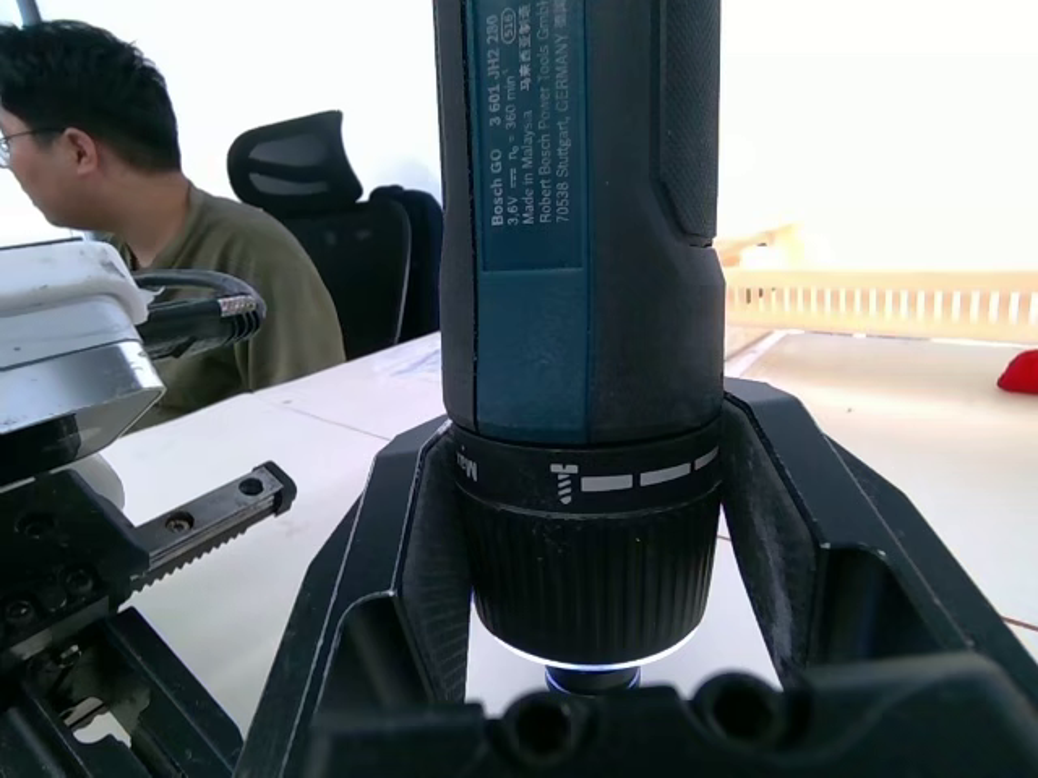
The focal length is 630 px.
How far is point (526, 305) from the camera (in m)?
0.07
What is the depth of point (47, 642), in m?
0.10
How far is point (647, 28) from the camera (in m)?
0.07
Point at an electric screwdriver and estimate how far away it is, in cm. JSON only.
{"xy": [581, 282], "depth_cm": 7.0}
